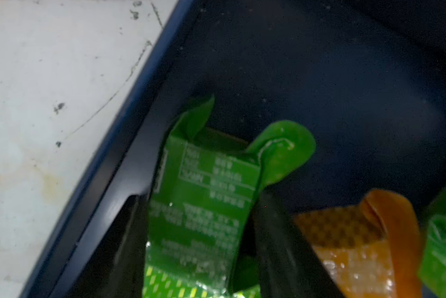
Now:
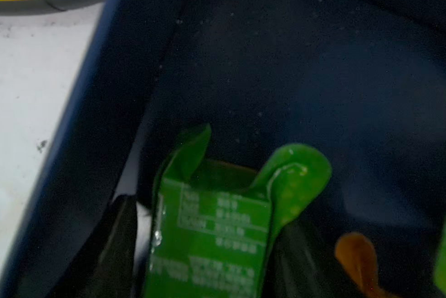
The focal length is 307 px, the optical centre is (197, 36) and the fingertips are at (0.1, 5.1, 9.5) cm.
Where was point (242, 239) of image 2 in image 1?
[232, 195]
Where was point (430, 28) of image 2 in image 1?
[415, 44]
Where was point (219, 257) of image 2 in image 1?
[210, 207]
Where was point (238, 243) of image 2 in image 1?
[228, 198]
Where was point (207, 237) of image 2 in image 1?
[203, 190]
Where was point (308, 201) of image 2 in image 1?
[291, 169]
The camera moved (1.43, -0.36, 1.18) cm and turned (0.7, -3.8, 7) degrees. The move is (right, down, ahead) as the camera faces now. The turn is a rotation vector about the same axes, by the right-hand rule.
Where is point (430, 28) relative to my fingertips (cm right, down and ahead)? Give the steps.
Match in image 1: (415, 44)
Lens distortion: small
Corrected for the turn = (415, 44) rotated by (-0.7, 3.8, -7) degrees = (447, 19)
Parallax in x = 447 - 430 = 17 px
Pixels from centre = 447 - 197 = 250 px
Depth = (focal length × move right - pixels from centre × move ahead) / parallax = (307 × 1.43 - 250 × 1.18) / 17 = (439.01 - 295) / 17 = 144.01 / 17 = 8.5 cm
Right of the camera = (x - centre x) × depth / focal length = (430 - 197) × 8.5 / 307 = 6.5 cm
Down from the camera = (y - centre y) × depth / focal length = (28 - 36) × 8.5 / 307 = -0.2 cm
Offset = (right, down, depth) - fingertips = (6.5, -0.2, 8.5) - (0.1, 5.1, 9.5) = (6.4, -5.3, -1.0) cm
Between the fingers? no
